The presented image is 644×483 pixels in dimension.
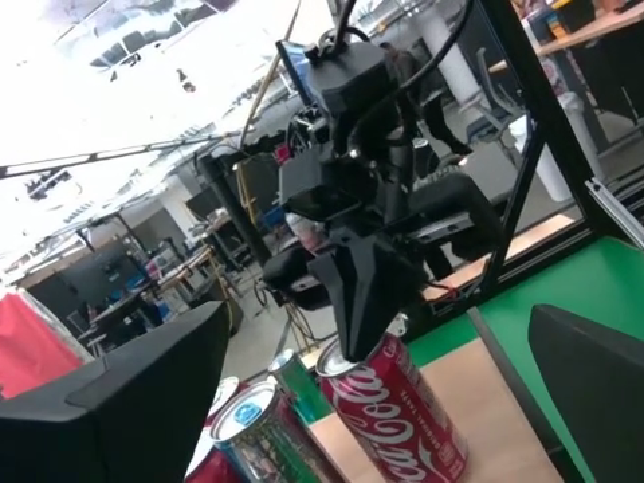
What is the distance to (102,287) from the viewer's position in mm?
4256

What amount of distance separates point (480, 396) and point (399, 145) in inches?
8.78

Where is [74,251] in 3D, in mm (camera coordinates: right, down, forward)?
(-2719, 112, 4869)

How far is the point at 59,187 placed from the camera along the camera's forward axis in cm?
480.6

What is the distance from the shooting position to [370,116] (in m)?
0.32

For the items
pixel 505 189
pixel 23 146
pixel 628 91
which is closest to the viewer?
pixel 505 189

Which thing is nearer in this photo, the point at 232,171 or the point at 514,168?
the point at 514,168

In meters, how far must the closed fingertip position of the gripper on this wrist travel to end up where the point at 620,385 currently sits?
0.05

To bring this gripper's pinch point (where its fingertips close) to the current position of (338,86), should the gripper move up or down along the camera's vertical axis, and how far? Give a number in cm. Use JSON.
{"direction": "up", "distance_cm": 12.7}

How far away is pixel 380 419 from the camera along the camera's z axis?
26.6 centimetres

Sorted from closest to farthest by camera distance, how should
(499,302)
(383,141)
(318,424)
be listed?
(383,141), (318,424), (499,302)

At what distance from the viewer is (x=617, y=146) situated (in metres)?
3.21

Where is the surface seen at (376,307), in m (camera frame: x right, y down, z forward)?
(0.036, 0.044, 0.285)

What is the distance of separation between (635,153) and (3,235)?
5.82 m

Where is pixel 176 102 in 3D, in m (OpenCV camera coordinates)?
(-1.484, -1.420, 4.509)

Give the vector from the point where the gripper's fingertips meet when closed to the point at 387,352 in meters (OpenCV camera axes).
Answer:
(0.027, 0.051, 0.168)

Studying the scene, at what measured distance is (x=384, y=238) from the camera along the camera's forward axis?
0.940 feet

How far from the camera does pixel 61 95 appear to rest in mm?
3794

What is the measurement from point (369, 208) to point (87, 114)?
4.51 meters

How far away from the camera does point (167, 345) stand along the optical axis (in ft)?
0.26

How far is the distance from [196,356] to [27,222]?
18.308 ft

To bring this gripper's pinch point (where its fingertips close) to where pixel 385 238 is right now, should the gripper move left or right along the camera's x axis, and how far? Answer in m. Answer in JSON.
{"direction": "right", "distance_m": 0.028}

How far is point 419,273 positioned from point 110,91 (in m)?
4.46

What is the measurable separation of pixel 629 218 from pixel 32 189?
541.0 cm

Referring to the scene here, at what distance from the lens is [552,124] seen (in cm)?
69.1

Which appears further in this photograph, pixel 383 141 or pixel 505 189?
pixel 505 189

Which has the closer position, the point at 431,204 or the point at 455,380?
the point at 431,204
